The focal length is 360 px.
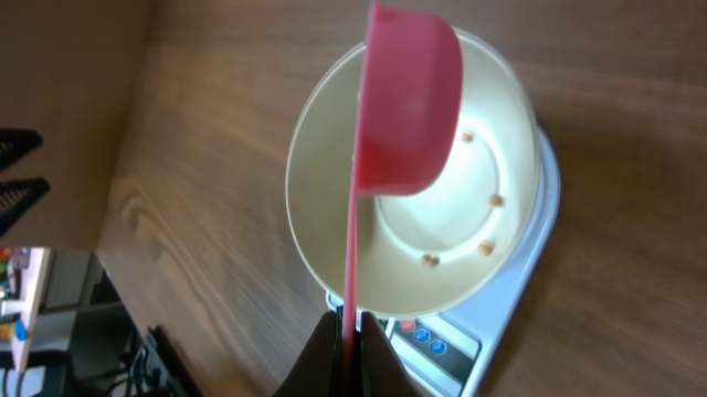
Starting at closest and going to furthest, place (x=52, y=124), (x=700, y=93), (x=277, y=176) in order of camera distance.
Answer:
(x=700, y=93), (x=277, y=176), (x=52, y=124)

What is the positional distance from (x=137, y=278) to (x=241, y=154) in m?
0.386

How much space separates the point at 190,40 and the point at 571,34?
59.8 centimetres

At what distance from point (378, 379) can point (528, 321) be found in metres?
0.225

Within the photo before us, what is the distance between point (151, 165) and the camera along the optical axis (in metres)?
0.680

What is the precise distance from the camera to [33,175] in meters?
0.722

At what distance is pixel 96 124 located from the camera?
0.765 meters

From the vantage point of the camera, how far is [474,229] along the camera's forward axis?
9.40 inches

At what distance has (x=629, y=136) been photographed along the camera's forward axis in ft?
0.713

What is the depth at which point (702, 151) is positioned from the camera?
19.6 cm

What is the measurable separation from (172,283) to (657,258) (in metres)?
0.611

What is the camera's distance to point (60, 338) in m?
2.139

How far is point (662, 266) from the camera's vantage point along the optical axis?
0.202 m

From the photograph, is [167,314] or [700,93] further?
[167,314]

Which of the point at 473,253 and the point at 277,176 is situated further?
the point at 277,176

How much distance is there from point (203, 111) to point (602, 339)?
0.566 metres

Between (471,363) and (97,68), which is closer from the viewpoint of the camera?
(471,363)

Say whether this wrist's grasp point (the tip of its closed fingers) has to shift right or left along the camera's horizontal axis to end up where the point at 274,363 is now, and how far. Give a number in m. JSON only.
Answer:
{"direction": "left", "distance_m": 0.086}

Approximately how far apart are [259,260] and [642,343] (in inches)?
14.43

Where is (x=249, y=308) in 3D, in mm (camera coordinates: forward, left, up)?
(446, 126, -138)

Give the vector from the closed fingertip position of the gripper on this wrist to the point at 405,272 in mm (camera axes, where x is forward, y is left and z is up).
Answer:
(156, -39, -18)

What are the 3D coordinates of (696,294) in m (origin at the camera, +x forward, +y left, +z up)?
(0.193, -0.188, -0.053)

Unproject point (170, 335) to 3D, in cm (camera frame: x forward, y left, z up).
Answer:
(57.5, 29.0, -22.3)

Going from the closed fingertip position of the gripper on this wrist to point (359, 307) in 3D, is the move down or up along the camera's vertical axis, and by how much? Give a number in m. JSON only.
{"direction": "down", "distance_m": 0.030}

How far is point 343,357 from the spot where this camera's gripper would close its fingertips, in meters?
0.021

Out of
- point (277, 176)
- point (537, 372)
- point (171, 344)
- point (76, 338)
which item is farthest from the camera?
point (76, 338)

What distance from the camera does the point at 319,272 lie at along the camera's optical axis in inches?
9.30
